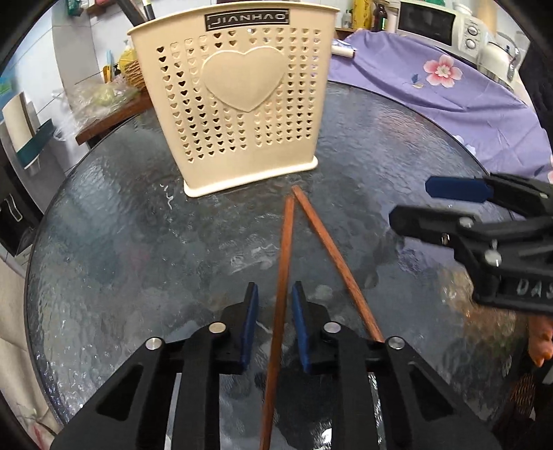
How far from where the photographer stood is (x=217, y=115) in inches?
5.08

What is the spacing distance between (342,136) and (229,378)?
28.3 centimetres

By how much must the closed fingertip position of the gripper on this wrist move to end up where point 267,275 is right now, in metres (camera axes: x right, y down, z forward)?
(-0.006, -0.006, 0.011)

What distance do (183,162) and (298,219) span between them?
0.10 metres

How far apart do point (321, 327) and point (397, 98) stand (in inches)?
31.54

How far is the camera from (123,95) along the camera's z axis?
0.46m

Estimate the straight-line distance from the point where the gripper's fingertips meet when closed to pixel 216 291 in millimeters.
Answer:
40

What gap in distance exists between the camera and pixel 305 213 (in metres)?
0.17

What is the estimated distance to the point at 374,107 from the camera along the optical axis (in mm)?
333

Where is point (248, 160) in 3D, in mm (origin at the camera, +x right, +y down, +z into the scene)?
(-24, -62, 173)

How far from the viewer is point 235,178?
0.603 ft

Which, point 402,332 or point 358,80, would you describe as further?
point 358,80

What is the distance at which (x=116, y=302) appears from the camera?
125 mm

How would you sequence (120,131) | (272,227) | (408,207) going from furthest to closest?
(120,131) → (272,227) → (408,207)

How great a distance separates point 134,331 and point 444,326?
226mm

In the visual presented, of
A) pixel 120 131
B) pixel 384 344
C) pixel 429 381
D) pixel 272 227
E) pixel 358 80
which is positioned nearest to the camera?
pixel 429 381

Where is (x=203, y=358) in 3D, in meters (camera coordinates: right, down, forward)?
(-0.025, 0.043, 0.060)

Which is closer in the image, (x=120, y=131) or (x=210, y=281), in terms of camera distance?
(x=210, y=281)

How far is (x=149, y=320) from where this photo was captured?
4.73 inches

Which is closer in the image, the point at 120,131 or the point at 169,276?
the point at 169,276

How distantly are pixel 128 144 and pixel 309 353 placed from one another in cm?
38.7

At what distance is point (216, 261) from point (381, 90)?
0.78 metres

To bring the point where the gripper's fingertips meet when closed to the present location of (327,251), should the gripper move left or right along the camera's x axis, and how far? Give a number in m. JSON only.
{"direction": "right", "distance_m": 0.038}

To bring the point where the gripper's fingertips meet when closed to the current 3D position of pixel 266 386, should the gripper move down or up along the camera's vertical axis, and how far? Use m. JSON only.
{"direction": "down", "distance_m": 0.053}

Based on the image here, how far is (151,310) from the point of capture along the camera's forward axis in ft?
0.41

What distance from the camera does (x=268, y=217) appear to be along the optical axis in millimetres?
171

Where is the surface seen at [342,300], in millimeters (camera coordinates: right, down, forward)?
(43, 44, 129)
